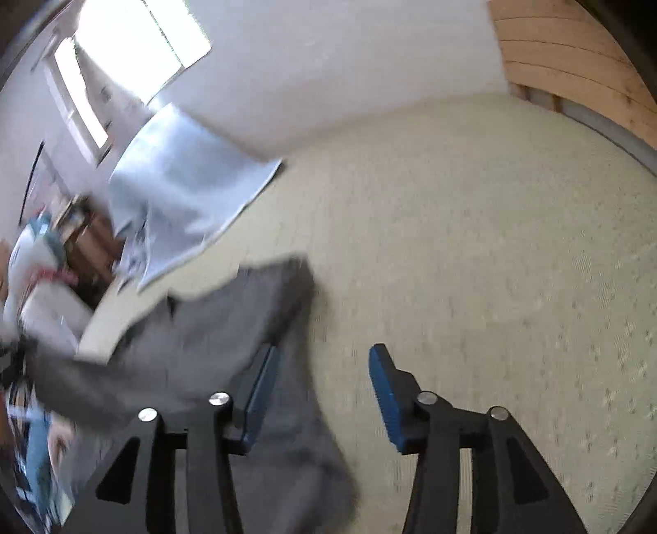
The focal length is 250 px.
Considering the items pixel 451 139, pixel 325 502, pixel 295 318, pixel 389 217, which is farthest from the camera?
pixel 451 139

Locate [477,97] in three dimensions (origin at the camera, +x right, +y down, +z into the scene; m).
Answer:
(0.586, -0.714, 0.633)

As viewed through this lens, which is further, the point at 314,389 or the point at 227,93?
the point at 227,93

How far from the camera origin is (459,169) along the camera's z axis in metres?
0.353

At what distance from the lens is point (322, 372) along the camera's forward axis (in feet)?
0.752

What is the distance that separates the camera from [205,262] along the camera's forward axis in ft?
1.628

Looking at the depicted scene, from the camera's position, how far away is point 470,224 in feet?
0.886

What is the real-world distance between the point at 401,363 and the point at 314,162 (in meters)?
0.591

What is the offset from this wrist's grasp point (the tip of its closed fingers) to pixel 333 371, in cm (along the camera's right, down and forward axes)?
(0.8, 4.4, 9.5)

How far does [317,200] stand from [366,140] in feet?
0.989

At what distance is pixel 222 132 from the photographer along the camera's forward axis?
868mm

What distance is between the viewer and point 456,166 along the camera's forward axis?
14.32 inches

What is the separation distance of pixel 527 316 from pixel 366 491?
0.198 m

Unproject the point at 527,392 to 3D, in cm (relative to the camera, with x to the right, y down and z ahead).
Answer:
(15.7, 8.3, 13.5)

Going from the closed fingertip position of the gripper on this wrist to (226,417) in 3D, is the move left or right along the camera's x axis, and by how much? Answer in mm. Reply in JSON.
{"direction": "left", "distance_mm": 34}

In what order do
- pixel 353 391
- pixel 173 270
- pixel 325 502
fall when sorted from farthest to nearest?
pixel 173 270, pixel 353 391, pixel 325 502

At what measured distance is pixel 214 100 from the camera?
2.497ft

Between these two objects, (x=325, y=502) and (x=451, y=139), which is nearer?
(x=325, y=502)

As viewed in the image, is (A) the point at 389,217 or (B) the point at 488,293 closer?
(B) the point at 488,293

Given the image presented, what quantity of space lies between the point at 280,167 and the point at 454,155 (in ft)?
1.720

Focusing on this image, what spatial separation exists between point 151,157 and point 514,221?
3.119ft

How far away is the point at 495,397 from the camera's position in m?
0.147

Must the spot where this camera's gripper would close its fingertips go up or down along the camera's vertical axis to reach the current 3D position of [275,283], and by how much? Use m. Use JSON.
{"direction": "up", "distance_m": 0.038}

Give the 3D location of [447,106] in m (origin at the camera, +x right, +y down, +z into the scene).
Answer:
(0.416, -0.601, 0.625)

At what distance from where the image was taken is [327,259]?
13.11 inches

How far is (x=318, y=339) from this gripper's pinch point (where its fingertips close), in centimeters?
12.8

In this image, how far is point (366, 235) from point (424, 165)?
209mm
